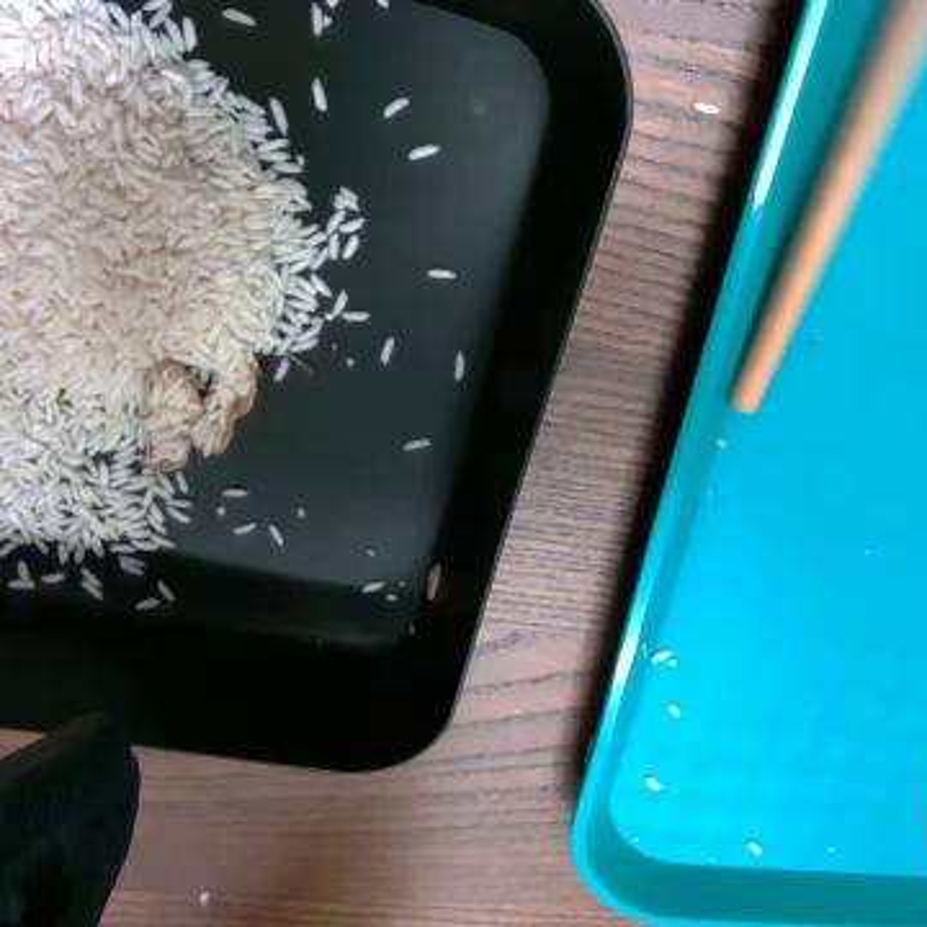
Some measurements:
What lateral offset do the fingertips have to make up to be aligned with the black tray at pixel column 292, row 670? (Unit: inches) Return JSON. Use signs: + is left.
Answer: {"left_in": 2.7}
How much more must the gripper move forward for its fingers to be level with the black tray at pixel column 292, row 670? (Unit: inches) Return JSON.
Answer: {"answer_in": 4.5}
